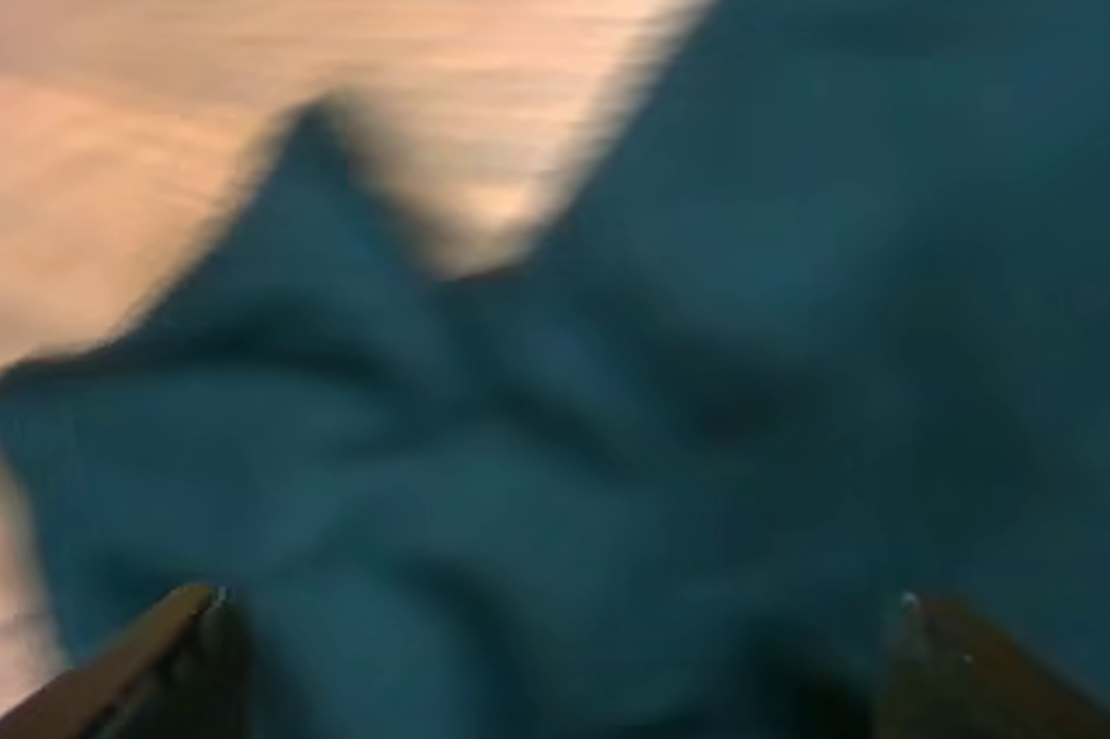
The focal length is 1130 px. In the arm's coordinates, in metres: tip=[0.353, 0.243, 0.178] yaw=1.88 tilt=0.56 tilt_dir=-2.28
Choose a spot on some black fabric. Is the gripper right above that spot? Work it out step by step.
Black fabric: at (1090, 293)
Where the gripper would land: (801, 410)
Offset right in the picture ≈ 0.064 m
Offset up in the picture ≈ 0.029 m
Picture right, in the arm's axes = (cos(yaw), sin(yaw)) = (cos(1.88), sin(1.88)) = (-0.304, 0.953)
Picture up, in the arm's axes = (-sin(yaw), cos(yaw)) = (-0.953, -0.304)
Move = offset right × picture right + offset up × picture up = 0.064 × (-0.304, 0.953) + 0.029 × (-0.953, -0.304) = (-0.047, 0.052) m
Target = tip + move = (0.353, 0.243) + (-0.047, 0.052) = (0.306, 0.295) m
Distance to move = √((-0.047)² + 0.052²) = 0.070 m
Lined up (within 0.02 m)? 0.070 ≥ 0.02, so no
